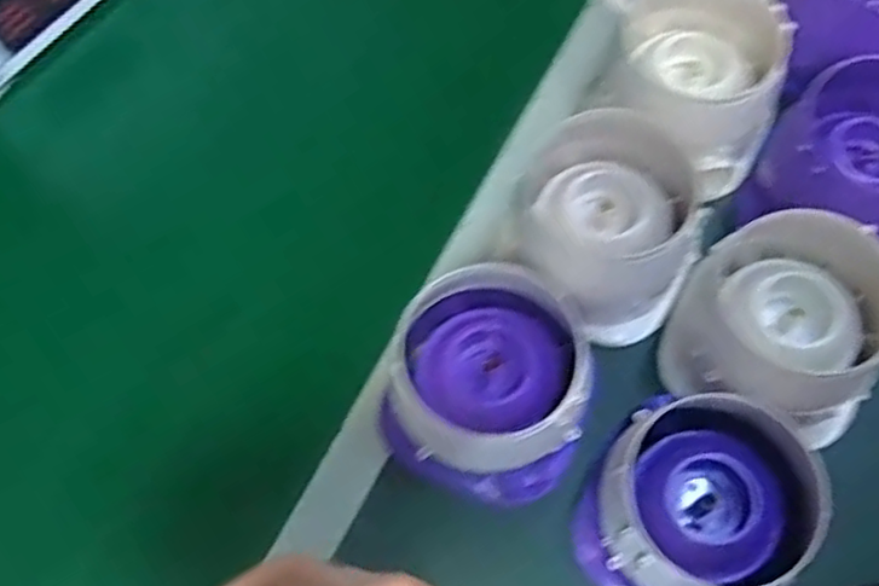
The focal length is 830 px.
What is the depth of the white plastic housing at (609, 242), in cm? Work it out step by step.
Opposite edges: (609, 108), (609, 347)
Physical size ~ 16.7 cm
Size in pixels = 347 - 108 = 239 px
Distance = focal length * physical size / size in pixels = 830 * 16.7 / 239 = 58.0 cm
